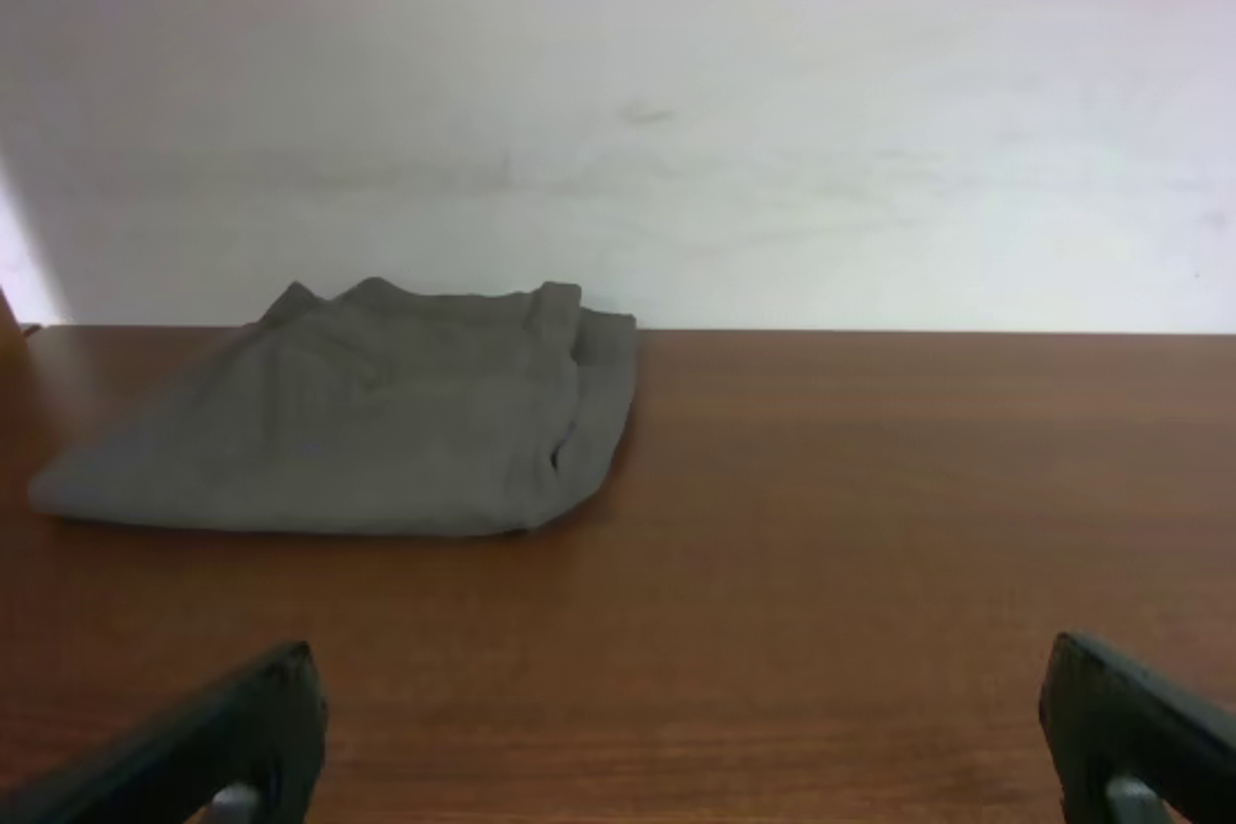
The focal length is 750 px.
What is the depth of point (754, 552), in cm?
38.6
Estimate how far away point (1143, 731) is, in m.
0.07
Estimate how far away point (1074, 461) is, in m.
0.46
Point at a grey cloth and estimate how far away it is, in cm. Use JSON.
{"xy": [399, 413], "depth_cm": 45.8}
